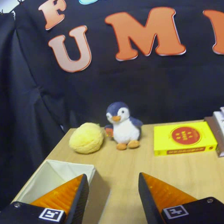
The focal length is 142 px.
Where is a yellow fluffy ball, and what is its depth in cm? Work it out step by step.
Position in the image: (86, 137)
Opposite edges: (69, 138), (103, 138)
Size in the image = 103 - 69 = 34 px
Actual size ≈ 15.0 cm
Depth = focal length * actual size / size in the image = 142 * 15.0 / 34 = 62.6 cm
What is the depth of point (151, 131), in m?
0.66
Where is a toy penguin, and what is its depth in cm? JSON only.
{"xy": [124, 127], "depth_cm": 57.7}
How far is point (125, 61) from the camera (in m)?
0.67
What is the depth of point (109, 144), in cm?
64.2
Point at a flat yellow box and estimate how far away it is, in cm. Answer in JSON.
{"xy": [183, 138], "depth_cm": 49.7}
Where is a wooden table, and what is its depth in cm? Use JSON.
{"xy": [218, 177], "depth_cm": 31.5}
